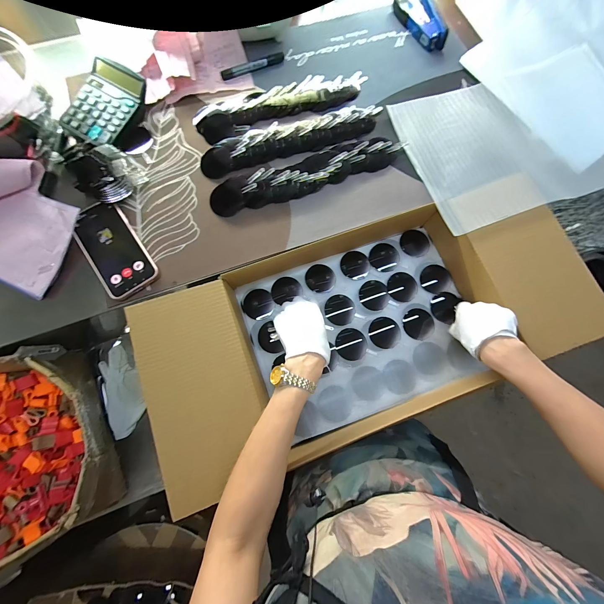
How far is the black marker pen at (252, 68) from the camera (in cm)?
52.6
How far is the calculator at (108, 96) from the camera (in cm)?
47.4
